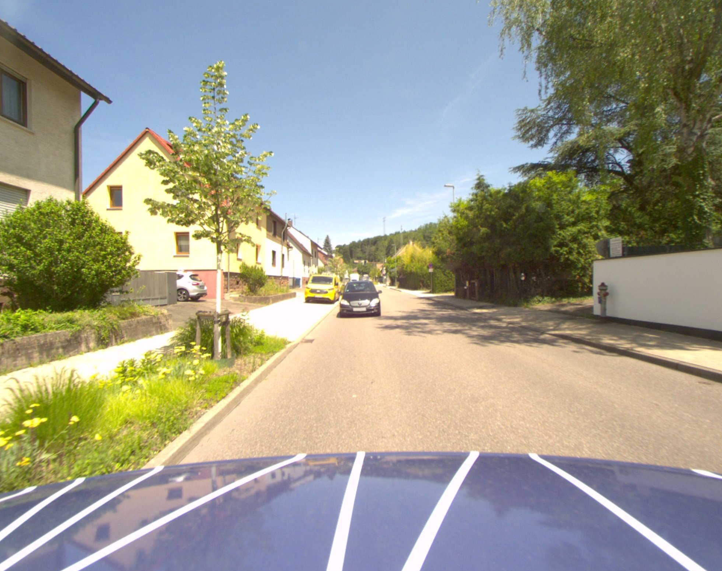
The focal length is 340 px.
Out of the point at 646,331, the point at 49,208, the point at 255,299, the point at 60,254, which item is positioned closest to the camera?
the point at 60,254

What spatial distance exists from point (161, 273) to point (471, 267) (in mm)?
17055

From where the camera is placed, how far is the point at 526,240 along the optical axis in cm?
1397

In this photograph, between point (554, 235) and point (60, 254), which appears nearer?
point (60, 254)

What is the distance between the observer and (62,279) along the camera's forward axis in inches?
280

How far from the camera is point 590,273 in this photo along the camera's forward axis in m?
14.0

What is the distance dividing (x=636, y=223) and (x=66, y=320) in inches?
767

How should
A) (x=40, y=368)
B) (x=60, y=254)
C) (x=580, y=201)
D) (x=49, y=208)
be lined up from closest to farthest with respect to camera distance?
(x=40, y=368) → (x=60, y=254) → (x=49, y=208) → (x=580, y=201)

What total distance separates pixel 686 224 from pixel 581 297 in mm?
6138

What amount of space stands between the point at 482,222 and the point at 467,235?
1689 millimetres

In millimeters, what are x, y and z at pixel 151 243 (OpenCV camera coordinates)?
(-12528, -2537, 20209)

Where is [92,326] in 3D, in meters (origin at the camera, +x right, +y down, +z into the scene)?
(-5.69, 0.86, 7.14)

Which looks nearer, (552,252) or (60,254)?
(60,254)

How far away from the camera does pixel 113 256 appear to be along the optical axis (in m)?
7.98

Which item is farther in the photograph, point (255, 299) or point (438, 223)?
point (438, 223)

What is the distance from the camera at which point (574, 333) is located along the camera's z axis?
8.95m

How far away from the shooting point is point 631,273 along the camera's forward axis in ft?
28.1

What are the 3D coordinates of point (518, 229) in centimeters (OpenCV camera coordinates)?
(676, -241, 1437)

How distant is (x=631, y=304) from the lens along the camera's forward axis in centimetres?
855

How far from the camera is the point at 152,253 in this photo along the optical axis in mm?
20202

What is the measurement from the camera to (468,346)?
820 cm

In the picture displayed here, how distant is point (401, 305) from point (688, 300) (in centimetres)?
1440

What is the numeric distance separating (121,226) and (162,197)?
17.7 m
